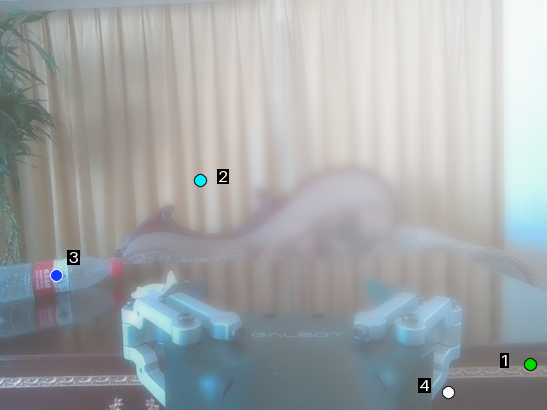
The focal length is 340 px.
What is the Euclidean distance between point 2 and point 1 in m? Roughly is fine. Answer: 2.3 m
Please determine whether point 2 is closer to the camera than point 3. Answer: no
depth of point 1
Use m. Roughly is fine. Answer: 0.4 m
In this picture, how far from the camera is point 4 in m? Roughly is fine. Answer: 0.4 m
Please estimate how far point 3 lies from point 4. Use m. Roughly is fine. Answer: 0.6 m
